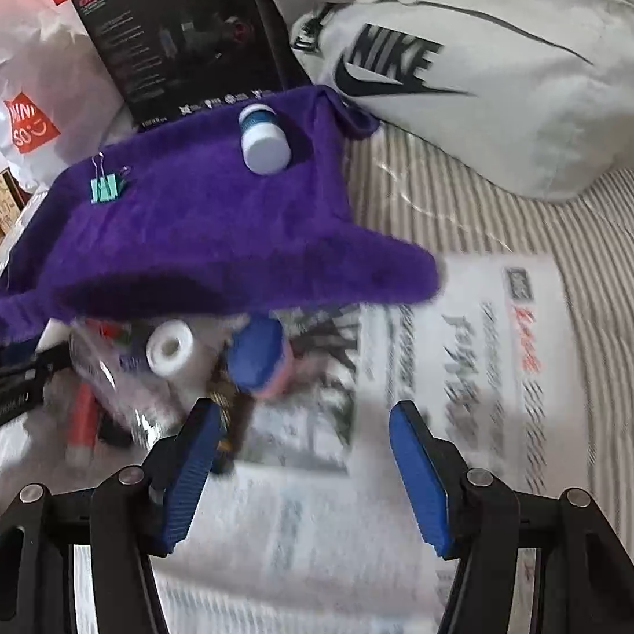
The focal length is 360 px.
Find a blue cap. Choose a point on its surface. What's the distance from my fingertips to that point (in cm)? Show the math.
Where the fingertips would meet: pixel (306, 413), depth ≈ 12.9 cm
Blue cap: pixel (256, 351), depth ≈ 15.5 cm
Forward = object depth - fingertip depth = 15.5 - 12.9 = 2.6 cm
Right of the fingertips ≈ -2.2 cm
Down from the fingertips ≈ -2.1 cm
Distance = √(forward² + right² + down²) = √(2.6² + (-2.2)² + (-2.1)²) = 4.0 cm
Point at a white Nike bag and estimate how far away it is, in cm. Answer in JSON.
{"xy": [526, 53], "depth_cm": 12.7}
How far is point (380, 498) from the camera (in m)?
0.137
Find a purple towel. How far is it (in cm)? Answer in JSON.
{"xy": [198, 234], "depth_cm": 24.8}
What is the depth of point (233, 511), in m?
0.147
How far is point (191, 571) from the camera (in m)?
0.126
